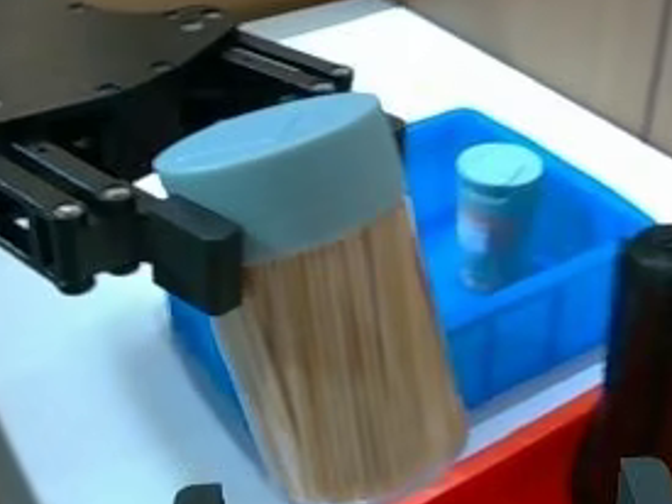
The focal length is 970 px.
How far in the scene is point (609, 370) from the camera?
0.364 metres

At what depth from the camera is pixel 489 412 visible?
508mm

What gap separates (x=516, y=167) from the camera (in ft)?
1.767

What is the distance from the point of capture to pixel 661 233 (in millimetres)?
347

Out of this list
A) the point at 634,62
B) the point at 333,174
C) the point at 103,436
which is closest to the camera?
the point at 333,174

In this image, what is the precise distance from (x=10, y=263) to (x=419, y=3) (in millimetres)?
489

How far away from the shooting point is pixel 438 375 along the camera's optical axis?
206mm

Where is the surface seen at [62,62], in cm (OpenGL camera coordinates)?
(-6.3, 4.4, -22.5)

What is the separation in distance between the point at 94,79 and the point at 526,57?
65.1 cm

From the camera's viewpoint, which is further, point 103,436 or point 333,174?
point 103,436

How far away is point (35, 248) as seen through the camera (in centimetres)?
19.1

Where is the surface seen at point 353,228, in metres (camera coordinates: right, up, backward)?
(0.004, 0.005, -0.187)

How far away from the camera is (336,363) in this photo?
0.192m

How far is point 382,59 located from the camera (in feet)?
2.815

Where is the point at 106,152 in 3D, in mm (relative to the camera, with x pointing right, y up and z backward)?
(-52, 23, -224)

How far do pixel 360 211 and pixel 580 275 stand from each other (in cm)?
33.0

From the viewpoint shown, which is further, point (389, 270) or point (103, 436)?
point (103, 436)

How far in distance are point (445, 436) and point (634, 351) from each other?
0.542 ft

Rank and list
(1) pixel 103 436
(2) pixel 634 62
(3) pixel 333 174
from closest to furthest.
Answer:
1. (3) pixel 333 174
2. (1) pixel 103 436
3. (2) pixel 634 62

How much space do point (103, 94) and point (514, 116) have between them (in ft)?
1.950

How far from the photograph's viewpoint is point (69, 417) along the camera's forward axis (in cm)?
51.1

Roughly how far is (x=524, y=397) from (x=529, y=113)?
1.064 ft
